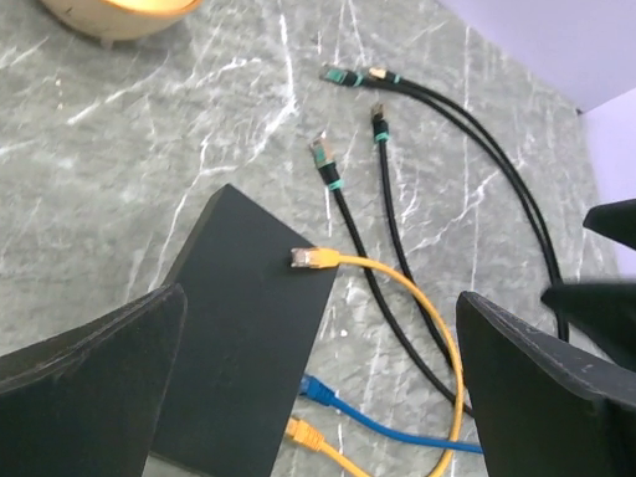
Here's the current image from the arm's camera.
Input: Judge whether the point at (x=486, y=128) lies more than 30 cm away from the camera.
(A) No (B) Yes
Output: B
Input: what is distance of the point at (x=615, y=458) to the camera
(A) 3.7 cm (B) 6.1 cm
Output: B
Input: In this picture, how far from the camera is the point at (x=29, y=27)?
(A) 15.7 cm (B) 29.1 cm (C) 8.4 cm
Output: B
Input: What depth would a depth sensor at the camera report for the point at (x=497, y=44)?
(A) 71.8 cm (B) 43.5 cm
Output: A
